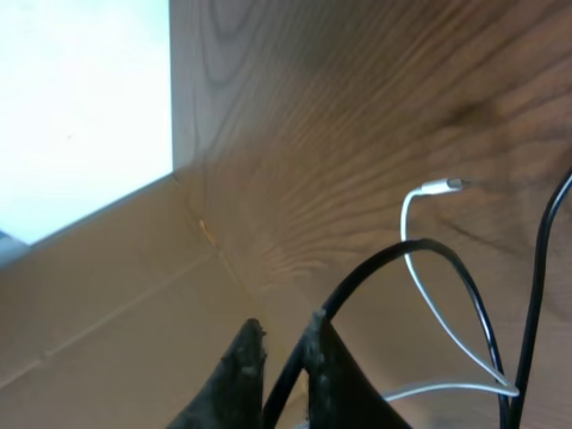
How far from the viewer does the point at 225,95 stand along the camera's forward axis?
43.5 centimetres

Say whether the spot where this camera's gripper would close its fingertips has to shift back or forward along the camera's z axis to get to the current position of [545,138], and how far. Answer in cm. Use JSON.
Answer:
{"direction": "forward", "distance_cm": 7.8}

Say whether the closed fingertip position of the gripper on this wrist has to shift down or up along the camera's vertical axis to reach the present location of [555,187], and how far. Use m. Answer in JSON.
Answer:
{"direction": "up", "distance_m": 0.047}

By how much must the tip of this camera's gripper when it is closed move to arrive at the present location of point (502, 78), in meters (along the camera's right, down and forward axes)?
(0.099, -0.095, 0.079)

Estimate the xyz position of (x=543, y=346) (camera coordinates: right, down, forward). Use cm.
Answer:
(15.4, 7.9, 23.4)

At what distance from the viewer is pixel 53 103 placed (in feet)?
1.58

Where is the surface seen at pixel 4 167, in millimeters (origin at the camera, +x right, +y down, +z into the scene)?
(-408, -68, 543)

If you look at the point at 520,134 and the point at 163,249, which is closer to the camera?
the point at 520,134

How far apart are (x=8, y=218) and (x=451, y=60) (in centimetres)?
76.1

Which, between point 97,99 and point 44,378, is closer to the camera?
point 97,99

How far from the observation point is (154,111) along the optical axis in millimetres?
636

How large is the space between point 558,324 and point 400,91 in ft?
0.52

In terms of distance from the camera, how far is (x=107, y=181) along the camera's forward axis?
2.531ft

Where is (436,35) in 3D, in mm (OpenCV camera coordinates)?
(73, -88, 189)

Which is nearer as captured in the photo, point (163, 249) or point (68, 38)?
point (68, 38)

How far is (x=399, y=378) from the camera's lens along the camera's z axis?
434 mm

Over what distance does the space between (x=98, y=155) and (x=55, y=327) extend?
0.39 m

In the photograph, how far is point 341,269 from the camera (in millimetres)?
417

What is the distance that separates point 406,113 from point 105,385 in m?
0.81

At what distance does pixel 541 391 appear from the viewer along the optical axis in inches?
10.08

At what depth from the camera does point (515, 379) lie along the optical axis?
10.42 inches

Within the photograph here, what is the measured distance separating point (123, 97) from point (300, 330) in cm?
47.5

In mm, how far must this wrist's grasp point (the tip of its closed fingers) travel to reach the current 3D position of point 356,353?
443

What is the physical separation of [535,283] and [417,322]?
0.14 m

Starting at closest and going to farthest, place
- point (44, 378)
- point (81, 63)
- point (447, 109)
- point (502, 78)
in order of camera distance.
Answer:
point (502, 78), point (447, 109), point (81, 63), point (44, 378)

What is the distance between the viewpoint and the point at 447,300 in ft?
0.95

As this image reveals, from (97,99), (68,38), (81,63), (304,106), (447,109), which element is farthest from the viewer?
(97,99)
